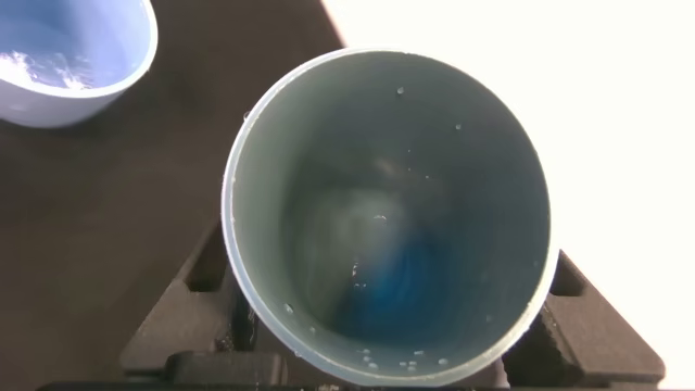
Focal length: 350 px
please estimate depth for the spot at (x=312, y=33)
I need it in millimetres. 386 millimetres
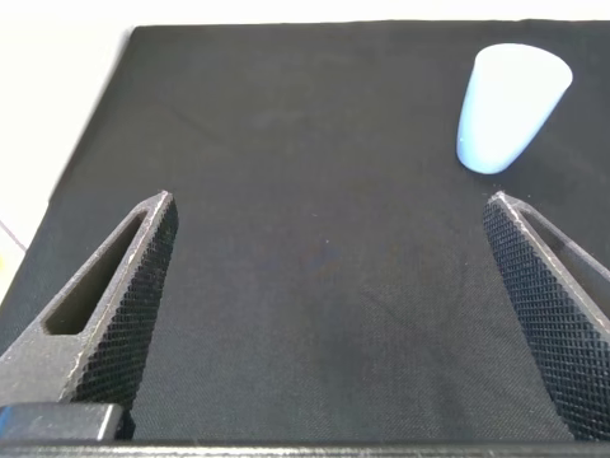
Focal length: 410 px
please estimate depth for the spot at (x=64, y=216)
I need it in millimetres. 371 millimetres
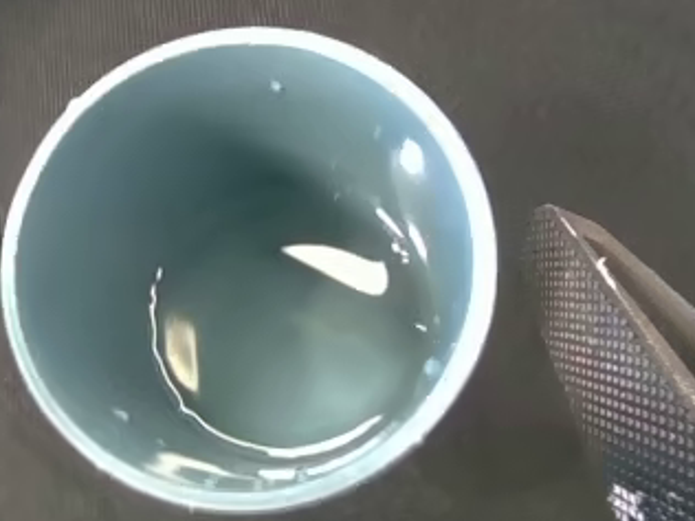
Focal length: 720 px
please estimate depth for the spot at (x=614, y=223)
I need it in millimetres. 201 millimetres
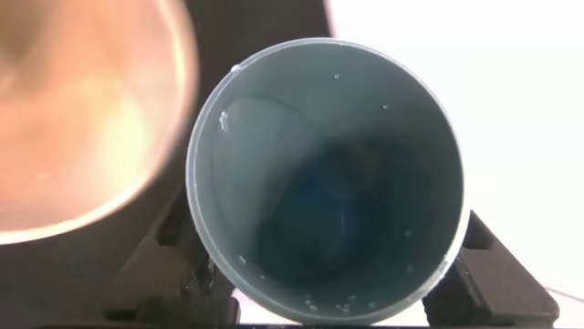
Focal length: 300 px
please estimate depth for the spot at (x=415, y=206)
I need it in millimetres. 94 millimetres
